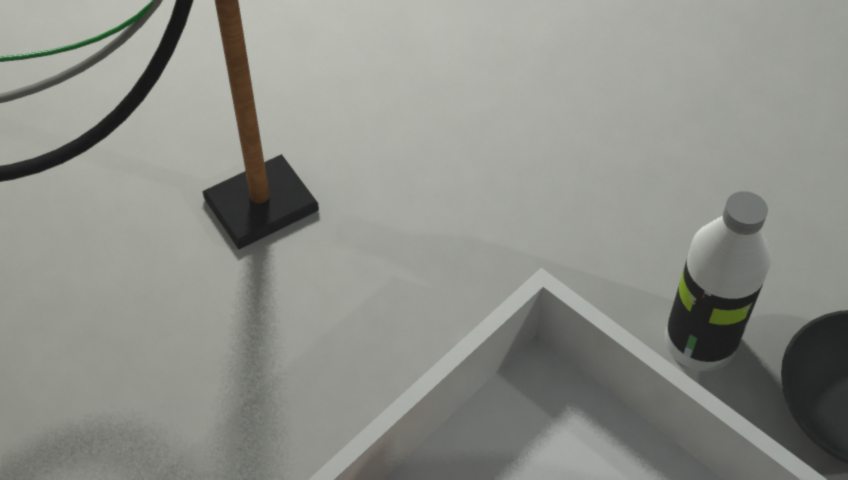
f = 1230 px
1. Checking: how far is the bottle seen at x=720, y=285 from my camera right now (cm)?
91.6 centimetres.
2. Checking: how far is the surface at x=519, y=402 from my camera right now (cm)?
99.3 centimetres.
3. Checking: how far is the surface at x=285, y=209 from my camera right now (cm)?
109.4 centimetres.
